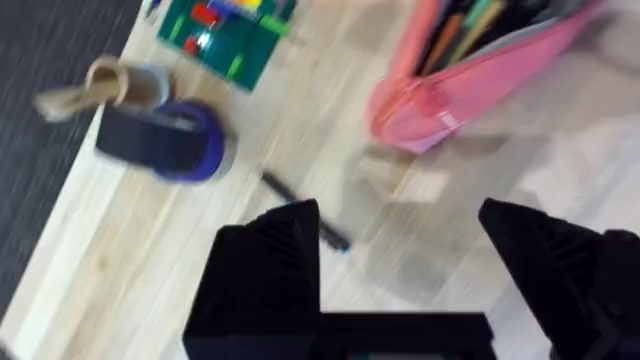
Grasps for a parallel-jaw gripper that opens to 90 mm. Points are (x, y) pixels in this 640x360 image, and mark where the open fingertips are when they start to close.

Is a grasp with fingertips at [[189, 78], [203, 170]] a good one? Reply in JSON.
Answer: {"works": false, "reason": "misses"}

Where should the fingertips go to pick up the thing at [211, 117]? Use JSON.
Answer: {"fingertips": [[145, 178], [153, 99]]}

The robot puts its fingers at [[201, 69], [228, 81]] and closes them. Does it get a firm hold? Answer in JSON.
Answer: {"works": false, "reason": "misses"}

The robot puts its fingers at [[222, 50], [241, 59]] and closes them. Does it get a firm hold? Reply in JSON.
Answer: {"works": false, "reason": "finger_hits_object"}

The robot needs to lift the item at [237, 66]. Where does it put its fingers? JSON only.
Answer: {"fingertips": [[230, 63], [249, 74]]}

